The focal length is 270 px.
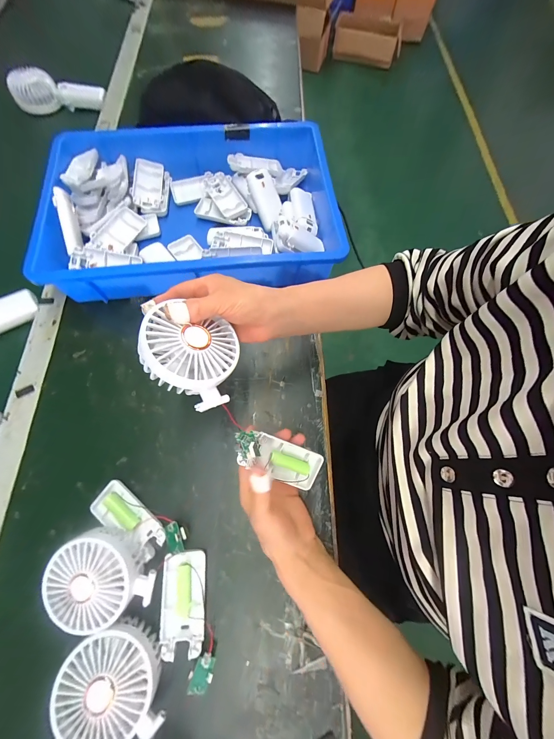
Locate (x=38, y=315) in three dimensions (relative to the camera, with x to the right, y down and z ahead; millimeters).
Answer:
(-367, -83, 412)

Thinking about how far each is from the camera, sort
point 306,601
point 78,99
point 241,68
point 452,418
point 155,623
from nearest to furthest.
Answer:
point 452,418, point 306,601, point 155,623, point 78,99, point 241,68

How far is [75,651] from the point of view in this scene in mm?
252

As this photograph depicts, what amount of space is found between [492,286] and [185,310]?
0.872 feet

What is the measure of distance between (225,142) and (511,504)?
626mm

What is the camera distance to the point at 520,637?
6.23 inches

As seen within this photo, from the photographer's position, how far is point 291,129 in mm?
458

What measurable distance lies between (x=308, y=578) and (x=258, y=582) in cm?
8.5

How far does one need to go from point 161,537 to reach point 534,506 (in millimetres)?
339

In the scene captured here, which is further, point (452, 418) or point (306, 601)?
point (306, 601)

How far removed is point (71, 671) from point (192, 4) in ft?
5.223

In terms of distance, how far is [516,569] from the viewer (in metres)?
0.168

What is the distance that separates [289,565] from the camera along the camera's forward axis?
253mm

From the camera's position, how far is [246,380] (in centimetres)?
38.9

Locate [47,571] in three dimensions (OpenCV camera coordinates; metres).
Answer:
(-0.227, 0.200, 0.265)

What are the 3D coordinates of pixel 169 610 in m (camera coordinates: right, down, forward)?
(-0.116, 0.259, 0.287)

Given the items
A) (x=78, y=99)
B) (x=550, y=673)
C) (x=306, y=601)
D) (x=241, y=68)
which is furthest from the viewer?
(x=241, y=68)

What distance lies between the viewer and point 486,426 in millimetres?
195

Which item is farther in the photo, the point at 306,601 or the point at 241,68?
the point at 241,68

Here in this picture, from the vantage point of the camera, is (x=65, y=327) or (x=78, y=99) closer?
(x=65, y=327)

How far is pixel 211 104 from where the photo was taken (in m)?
0.535

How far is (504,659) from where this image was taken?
0.160 meters

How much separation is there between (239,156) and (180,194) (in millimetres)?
130
